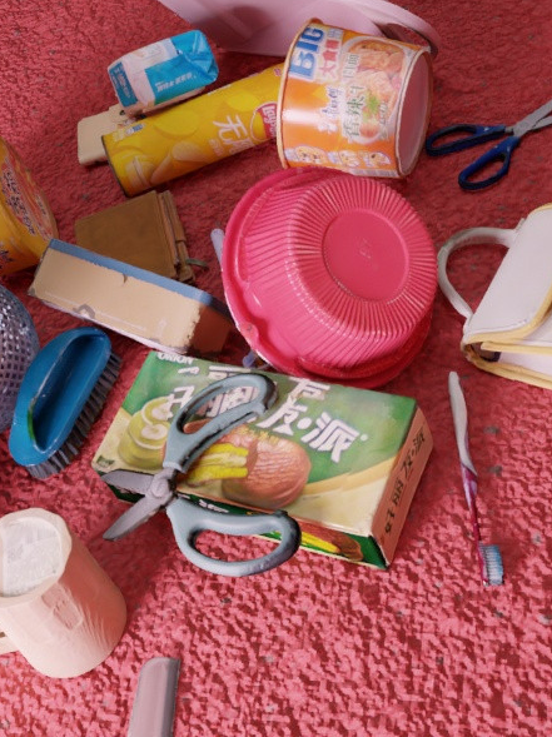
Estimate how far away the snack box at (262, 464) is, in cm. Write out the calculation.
Edges: (119, 406), (417, 490)
Real size ≈ 23.7 cm
Apparent size = √((417 − 119)² + (490 − 406)²) = 310 px
Focal length ≈ 1150 px
Distance from the camera = focal length × real size ÷ apparent size = 1150 × 23.7 ÷ 310 = 87.9 cm
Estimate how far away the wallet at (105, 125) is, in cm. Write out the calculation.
Edges: (121, 104), (79, 163)
Real size ≈ 7.8 cm
Apparent size = √((121 − 79)² + (163 − 104)²) = 72 px
Distance from the camera = focal length × real size ÷ apparent size = 1150 × 7.8 ÷ 72 = 124.6 cm
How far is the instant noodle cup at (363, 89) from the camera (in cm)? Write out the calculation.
Edges: (353, 31), (353, 174)
Real size ≈ 13.4 cm
Apparent size = 174 − 31 = 143 px
Distance from the camera = focal length × real size ÷ apparent size = 1150 × 13.4 ÷ 143 = 107.8 cm
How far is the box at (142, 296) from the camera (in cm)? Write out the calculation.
Edges: (37, 265), (227, 338)
Real size ≈ 17.5 cm
Apparent size = √((227 − 37)² + (338 − 265)²) = 204 px
Distance from the camera = focal length × real size ÷ apparent size = 1150 × 17.5 ÷ 204 = 98.7 cm
